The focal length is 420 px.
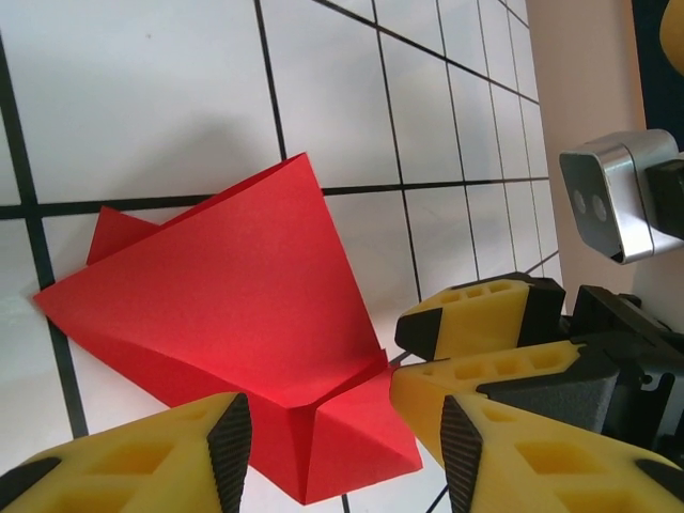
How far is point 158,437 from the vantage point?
0.072m

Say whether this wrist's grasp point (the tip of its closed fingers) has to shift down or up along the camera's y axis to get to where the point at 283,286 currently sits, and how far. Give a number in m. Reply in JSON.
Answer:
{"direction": "up", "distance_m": 0.024}

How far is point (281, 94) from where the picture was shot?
19.1 centimetres

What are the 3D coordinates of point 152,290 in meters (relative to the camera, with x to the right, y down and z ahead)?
(-0.056, 0.009, 0.127)

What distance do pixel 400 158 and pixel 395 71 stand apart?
0.059 meters

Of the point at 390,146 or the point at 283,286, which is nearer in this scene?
the point at 283,286

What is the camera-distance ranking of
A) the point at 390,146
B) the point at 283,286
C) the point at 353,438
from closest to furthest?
the point at 283,286 < the point at 353,438 < the point at 390,146

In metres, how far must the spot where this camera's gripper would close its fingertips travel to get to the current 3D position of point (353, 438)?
0.101

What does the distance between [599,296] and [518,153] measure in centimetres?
34.4

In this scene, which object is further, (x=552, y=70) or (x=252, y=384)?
(x=552, y=70)

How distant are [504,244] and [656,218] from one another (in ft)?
0.913

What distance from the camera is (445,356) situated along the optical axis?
0.655 feet

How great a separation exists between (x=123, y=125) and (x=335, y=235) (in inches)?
3.12

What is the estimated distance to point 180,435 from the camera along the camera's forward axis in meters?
0.072

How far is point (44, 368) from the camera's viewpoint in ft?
0.373

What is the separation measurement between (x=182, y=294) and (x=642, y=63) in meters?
0.666

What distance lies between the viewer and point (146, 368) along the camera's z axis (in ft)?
0.432

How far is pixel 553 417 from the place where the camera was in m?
0.122

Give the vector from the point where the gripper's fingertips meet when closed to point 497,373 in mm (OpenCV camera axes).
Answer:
(49, 3, 42)

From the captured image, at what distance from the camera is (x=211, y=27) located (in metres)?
0.165

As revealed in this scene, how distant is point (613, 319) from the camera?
0.154 metres

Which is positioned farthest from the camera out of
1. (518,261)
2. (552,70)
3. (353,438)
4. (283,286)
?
(552,70)

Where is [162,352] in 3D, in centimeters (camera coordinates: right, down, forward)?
(-5.6, 3.0, 13.4)

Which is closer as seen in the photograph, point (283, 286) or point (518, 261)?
point (283, 286)

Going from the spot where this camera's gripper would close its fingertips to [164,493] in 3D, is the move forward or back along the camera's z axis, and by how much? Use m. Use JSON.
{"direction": "back", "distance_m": 0.037}

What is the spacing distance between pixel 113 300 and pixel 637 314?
0.597 ft

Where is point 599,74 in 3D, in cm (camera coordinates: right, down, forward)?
(35.5, -25.3, 57.3)
